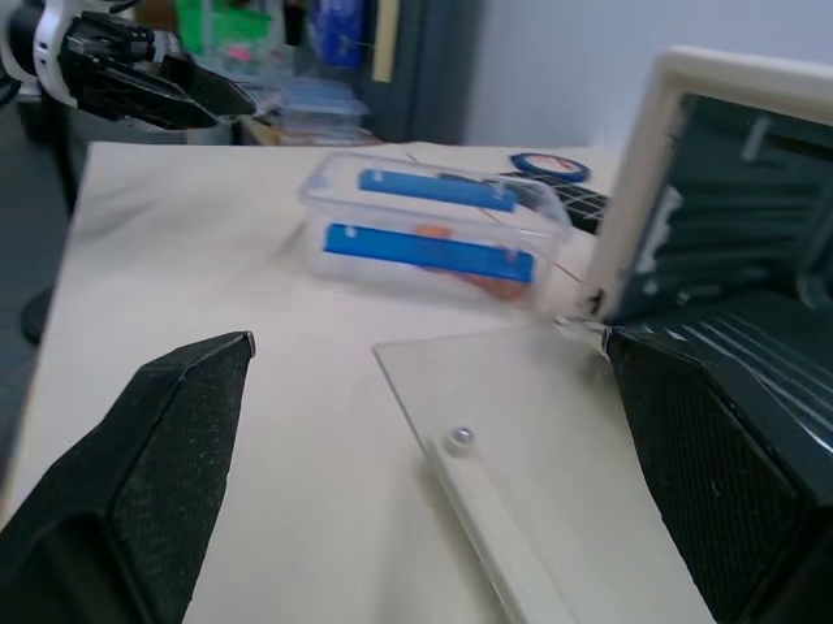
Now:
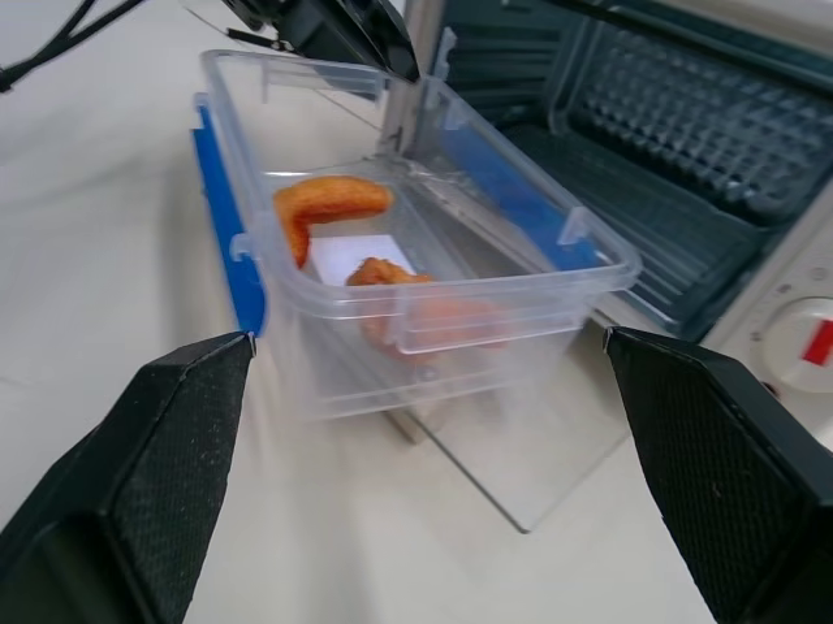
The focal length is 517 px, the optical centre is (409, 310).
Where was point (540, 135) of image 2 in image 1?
[783, 304]
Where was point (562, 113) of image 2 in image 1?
[818, 278]
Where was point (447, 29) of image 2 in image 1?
[669, 188]
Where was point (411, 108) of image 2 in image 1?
[617, 271]
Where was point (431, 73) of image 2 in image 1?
[645, 236]
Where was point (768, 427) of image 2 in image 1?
on the gripper
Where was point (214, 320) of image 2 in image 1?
[353, 502]
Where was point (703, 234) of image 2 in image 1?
out of view
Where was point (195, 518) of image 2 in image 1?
on the gripper
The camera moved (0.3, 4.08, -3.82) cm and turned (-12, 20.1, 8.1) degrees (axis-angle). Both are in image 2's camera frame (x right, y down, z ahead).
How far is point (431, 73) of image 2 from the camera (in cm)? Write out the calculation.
Same point in image 1: (645, 236)
Lens distortion: small
Corrected for the turn = (645, 236) rotated by (12, -20.1, -8.1) degrees = (437, 112)
Parallax in y = 112 - 73 = 39 px
Pixels from centre = 112 - 310 = -198 px
Depth = (focal length × move down - pixels from centre × move ahead) / parallax = (517 × 4.08 - (-198) × (-3.82)) / 39 = (2109.36 - 756.36) / 39 = 1353 / 39 = 34.7 cm
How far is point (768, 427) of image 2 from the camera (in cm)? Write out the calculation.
Same point in image 1: it moves with the camera, so can't triangulate
Estimated depth ≈ 6.2 cm
